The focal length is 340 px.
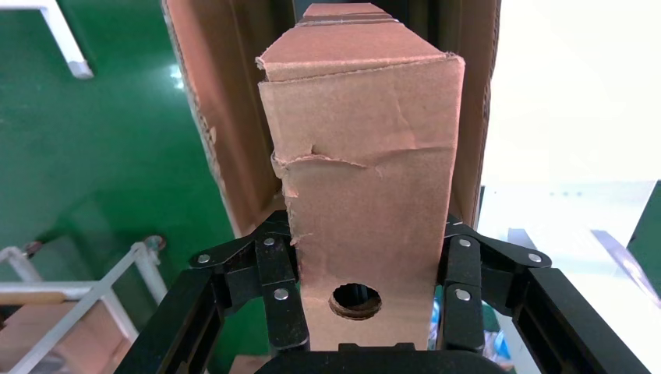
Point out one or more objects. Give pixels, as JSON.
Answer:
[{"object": "small cardboard box", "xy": [366, 179]}]

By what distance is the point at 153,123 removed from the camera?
1293 millimetres

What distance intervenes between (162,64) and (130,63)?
4.67 inches

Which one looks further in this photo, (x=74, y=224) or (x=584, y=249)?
(x=74, y=224)

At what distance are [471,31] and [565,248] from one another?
0.917 metres

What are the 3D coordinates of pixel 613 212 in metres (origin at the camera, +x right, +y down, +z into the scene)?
(0.862, 0.065, 1.024)

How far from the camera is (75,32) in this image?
3.722ft

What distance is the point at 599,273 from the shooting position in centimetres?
90.8

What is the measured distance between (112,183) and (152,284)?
481 mm

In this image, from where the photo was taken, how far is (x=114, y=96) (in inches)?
49.21

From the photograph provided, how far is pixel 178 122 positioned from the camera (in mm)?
1280

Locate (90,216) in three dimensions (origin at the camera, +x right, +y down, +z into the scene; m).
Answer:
(-1.169, 0.125, 1.629)

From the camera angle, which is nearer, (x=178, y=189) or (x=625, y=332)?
(x=625, y=332)

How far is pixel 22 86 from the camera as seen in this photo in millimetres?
1278

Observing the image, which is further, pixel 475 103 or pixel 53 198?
pixel 53 198

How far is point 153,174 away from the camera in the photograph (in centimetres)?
143.3

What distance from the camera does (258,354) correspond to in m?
2.070

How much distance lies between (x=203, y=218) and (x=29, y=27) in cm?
90.4
